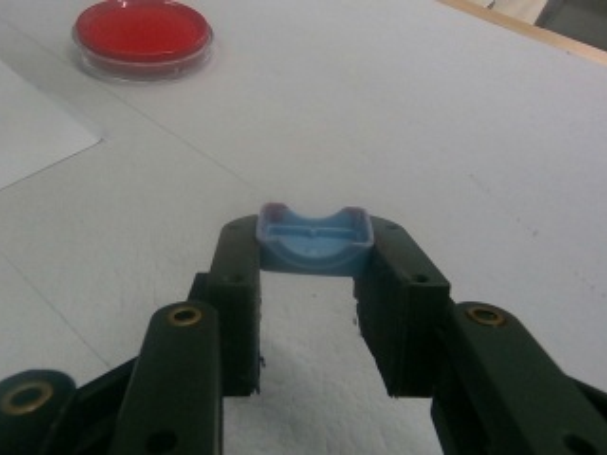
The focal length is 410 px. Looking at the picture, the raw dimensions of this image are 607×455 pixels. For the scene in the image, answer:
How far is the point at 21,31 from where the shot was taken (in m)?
0.24

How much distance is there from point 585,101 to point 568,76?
0.112 ft

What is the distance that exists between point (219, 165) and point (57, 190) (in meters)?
0.07

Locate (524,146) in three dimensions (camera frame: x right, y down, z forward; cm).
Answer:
(12.5, -4.6, 24.3)

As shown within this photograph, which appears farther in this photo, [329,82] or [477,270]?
[329,82]

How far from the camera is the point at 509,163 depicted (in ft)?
0.75

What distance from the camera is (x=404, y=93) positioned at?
0.857 ft

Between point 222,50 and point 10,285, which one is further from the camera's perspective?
point 222,50

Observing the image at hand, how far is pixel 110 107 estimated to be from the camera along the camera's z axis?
20.3 centimetres

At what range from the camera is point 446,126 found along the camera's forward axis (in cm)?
24.4

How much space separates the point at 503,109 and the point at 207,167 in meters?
0.20

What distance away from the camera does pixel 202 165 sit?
0.19 m

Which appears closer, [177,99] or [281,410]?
[281,410]

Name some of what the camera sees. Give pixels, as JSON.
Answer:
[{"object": "shallow blue cap", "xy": [313, 237]}]

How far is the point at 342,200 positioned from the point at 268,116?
2.68 inches

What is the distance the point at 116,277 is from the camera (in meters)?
0.14

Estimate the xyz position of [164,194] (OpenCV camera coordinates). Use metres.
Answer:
(-0.060, -0.014, 0.172)

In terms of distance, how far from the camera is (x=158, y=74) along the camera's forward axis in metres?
0.22
